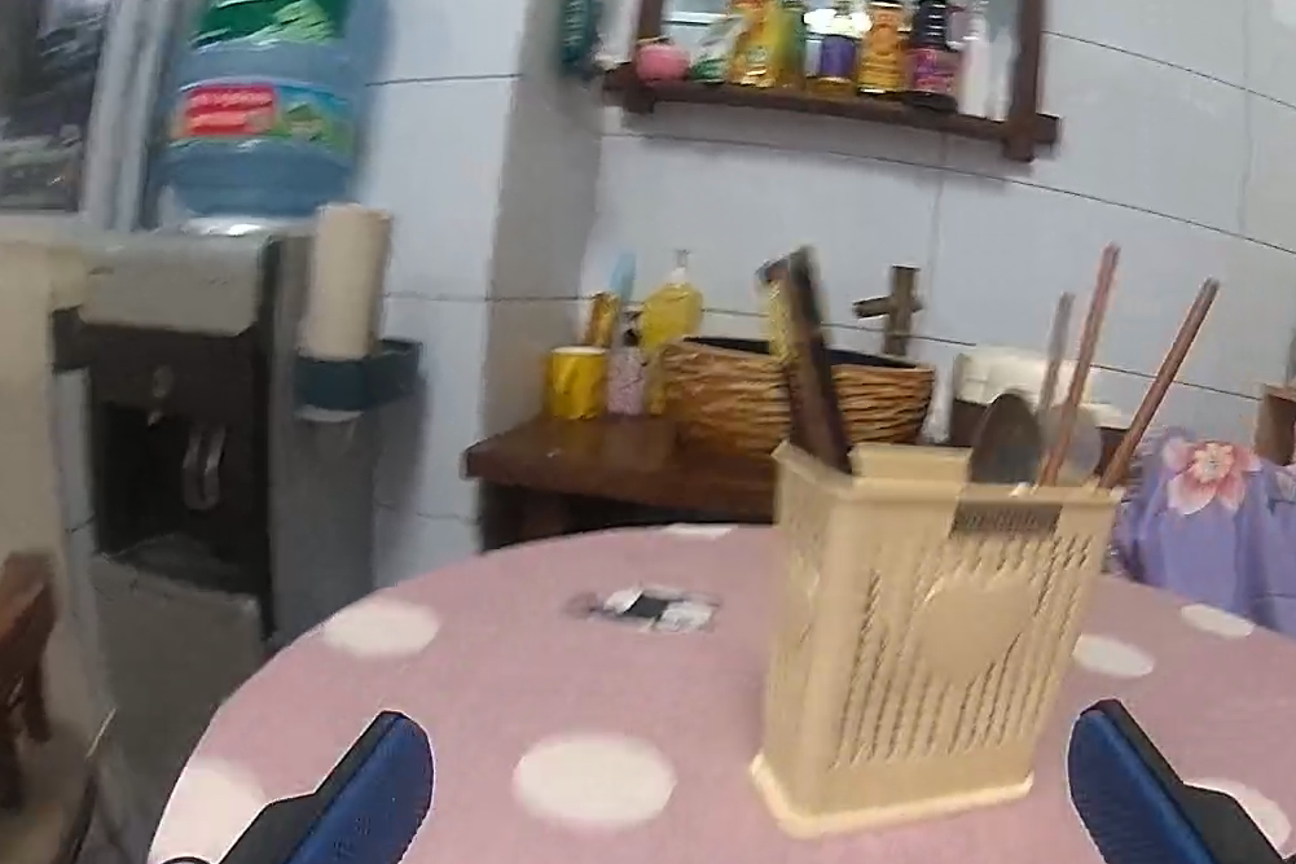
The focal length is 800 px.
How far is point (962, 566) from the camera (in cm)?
29.7
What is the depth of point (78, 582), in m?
0.76
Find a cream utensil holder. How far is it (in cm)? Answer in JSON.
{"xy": [931, 596], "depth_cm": 29.6}
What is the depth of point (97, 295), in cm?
68.9
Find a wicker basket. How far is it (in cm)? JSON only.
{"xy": [723, 391], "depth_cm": 95.6}
